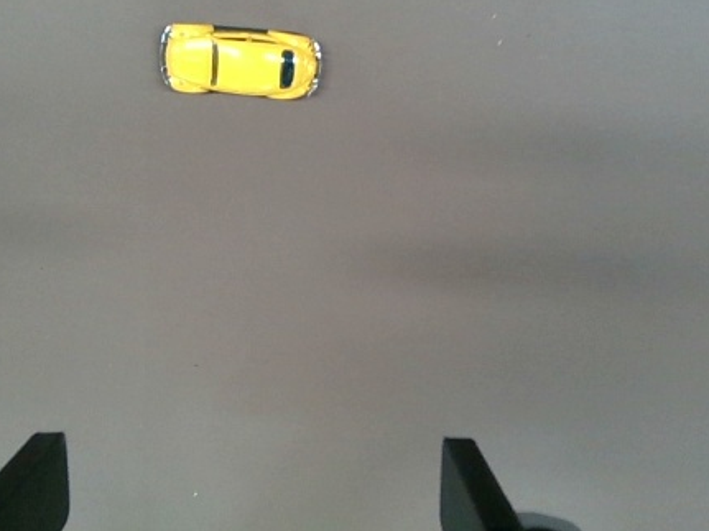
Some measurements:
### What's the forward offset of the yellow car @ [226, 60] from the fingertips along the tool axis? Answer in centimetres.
roughly 28 cm

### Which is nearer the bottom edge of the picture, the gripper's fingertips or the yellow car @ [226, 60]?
the gripper's fingertips

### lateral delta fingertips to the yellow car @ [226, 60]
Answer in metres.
left by 0.04 m

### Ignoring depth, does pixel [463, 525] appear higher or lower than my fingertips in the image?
lower

